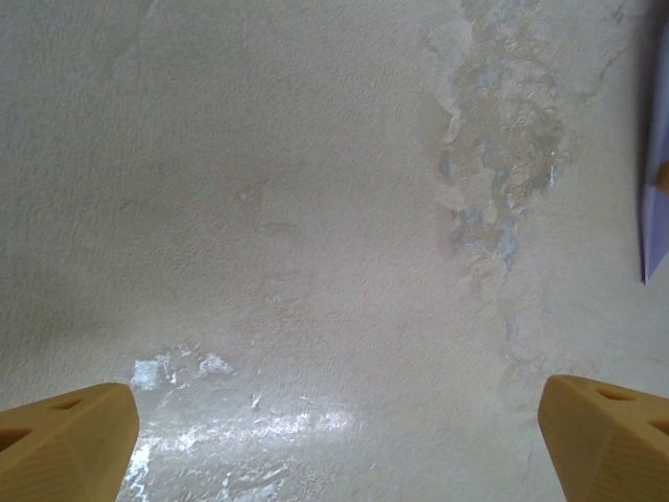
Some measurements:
1. From the camera, how far is the surface at <429, 479>? Roughly is fine.
About 184 millimetres.
2. How far from the surface at <646, 255> is the surface at <85, 354>? Roughly is fine.
303 millimetres
3. Estimate how far from the lens the surface at <463, 333> is. Roughly is fine.
Close to 183 millimetres.
4. Let me know the depth of the surface at <85, 354>. Roughly is fine.
The camera is 113 millimetres from the surface at <85, 354>.
5. Could you estimate how much farther the surface at <646, 255> is from the camera than the surface at <439, 121>? Roughly is fine.
Close to 90 millimetres.
6. I'd like the distance from the camera to the surface at <406, 119>. Roughly is fine.
155 millimetres or so.
7. Give me the range from the camera to the surface at <165, 230>. Roughly is fine.
It's 119 millimetres away.
